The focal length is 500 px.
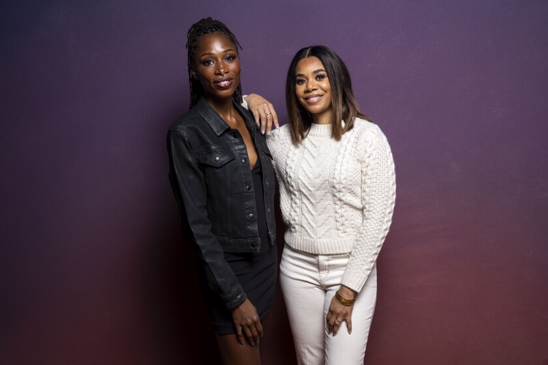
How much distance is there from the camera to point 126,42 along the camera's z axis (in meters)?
2.45

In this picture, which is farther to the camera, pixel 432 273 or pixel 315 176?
pixel 432 273

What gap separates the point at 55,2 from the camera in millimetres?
2416

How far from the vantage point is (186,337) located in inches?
106

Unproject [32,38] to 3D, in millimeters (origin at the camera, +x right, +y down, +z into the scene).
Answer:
(-1168, -699, 2428)

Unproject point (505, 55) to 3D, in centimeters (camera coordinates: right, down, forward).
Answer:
(117, -64, 253)

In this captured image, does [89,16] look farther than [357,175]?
Yes

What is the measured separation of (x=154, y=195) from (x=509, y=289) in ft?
6.41

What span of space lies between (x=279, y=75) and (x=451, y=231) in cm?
122

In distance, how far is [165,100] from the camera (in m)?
2.50

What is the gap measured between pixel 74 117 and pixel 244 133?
3.33ft

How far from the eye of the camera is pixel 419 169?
261cm

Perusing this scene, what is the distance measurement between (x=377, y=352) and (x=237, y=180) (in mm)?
1522

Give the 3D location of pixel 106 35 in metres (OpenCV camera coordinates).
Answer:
(-0.82, -0.72, 2.44)

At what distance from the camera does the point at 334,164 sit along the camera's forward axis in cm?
194

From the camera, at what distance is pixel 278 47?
98.9 inches

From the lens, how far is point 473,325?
2744mm

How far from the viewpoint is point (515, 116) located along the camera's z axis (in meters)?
2.57

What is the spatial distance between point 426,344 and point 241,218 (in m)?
1.54

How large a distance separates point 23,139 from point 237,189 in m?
1.31

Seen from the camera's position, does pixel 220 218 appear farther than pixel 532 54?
No
